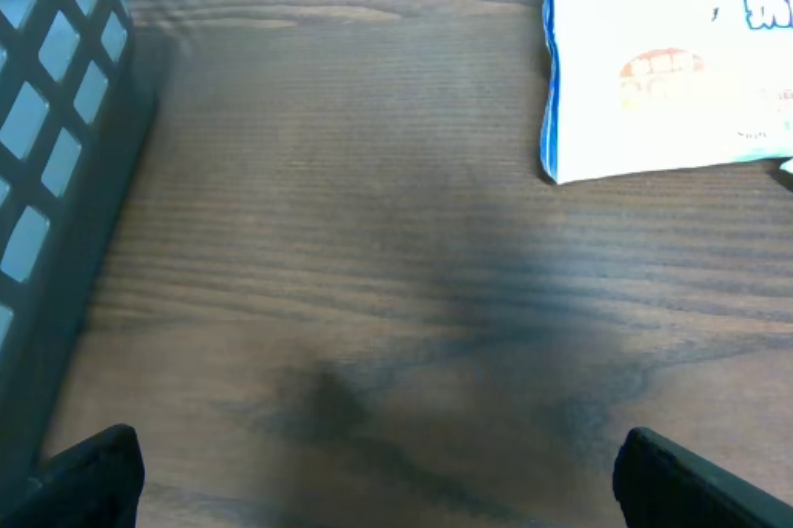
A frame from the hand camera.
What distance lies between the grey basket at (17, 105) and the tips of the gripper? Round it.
6 in.
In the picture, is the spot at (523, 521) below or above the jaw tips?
Below.
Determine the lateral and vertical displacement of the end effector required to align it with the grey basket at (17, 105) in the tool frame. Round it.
Left by 5 in and up by 2 in.
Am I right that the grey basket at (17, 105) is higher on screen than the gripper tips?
Yes.
